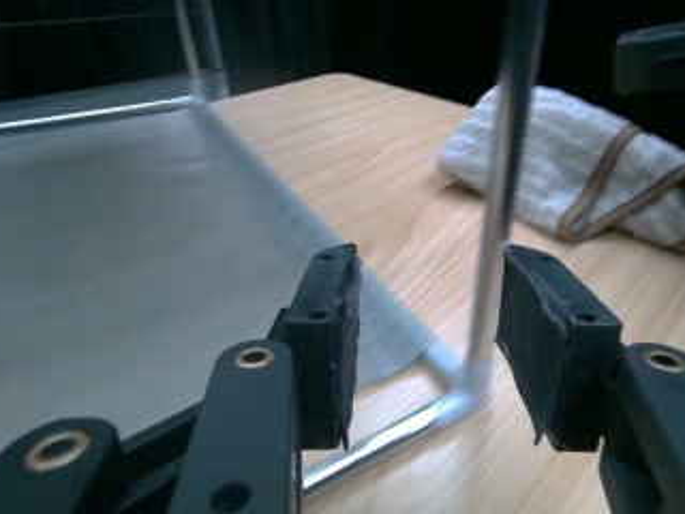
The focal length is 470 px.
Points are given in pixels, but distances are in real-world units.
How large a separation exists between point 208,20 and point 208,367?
1647mm

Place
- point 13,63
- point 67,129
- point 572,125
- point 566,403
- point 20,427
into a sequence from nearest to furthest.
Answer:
point 566,403 → point 20,427 → point 572,125 → point 67,129 → point 13,63

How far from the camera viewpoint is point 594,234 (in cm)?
29.2

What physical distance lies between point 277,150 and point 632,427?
40.2 centimetres

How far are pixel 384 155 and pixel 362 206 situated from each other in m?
0.10

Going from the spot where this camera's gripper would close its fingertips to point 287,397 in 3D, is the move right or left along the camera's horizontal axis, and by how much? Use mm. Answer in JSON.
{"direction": "left", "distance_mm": 28}

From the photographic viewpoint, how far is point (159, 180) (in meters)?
0.39

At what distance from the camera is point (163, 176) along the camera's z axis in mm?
394

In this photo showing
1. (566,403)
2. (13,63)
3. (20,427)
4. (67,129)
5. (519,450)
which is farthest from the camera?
(13,63)

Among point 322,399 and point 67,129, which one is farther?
point 67,129

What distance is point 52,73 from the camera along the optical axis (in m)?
1.59

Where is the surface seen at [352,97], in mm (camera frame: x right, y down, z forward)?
(13, -191, 559)

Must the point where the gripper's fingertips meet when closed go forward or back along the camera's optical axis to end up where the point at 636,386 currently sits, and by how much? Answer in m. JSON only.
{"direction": "back", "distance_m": 0.052}

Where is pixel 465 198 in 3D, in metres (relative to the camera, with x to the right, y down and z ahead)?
(0.094, -0.045, 0.347)

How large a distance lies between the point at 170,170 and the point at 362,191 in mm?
167

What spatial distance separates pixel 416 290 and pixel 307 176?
0.17 m

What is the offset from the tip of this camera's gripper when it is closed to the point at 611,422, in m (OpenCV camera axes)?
(0.022, 0.018, -0.043)

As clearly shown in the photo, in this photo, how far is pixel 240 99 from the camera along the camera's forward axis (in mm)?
564

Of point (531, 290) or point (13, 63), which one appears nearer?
point (531, 290)

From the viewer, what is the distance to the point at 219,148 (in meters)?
0.44

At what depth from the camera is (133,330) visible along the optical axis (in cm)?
24.6

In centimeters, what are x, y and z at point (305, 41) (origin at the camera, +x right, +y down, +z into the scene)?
(-17.2, -101.8, 222.1)

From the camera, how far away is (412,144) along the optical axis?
0.44m

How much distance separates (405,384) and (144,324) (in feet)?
0.45

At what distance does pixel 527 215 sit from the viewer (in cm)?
30.8

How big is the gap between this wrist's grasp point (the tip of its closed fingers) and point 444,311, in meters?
0.14

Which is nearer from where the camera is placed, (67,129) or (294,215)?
(294,215)
